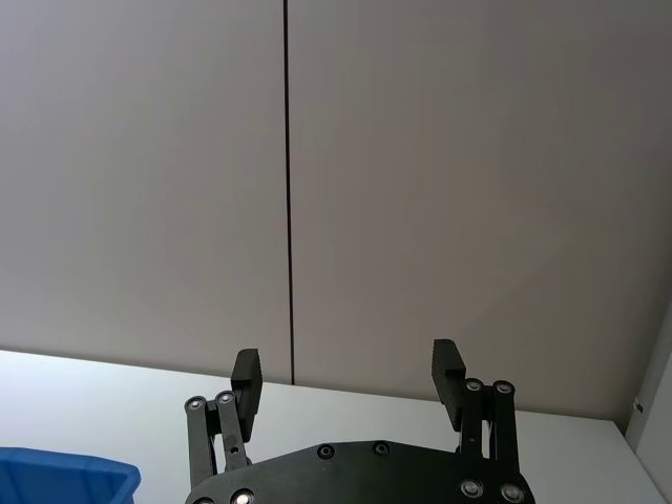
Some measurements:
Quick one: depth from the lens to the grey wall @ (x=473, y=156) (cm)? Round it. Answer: 44 cm
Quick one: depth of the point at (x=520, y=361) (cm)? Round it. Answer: 52 cm
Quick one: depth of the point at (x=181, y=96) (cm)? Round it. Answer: 47 cm
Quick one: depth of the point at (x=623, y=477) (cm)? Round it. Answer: 45 cm
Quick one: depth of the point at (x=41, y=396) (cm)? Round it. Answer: 55 cm
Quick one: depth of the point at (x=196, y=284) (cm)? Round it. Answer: 56 cm
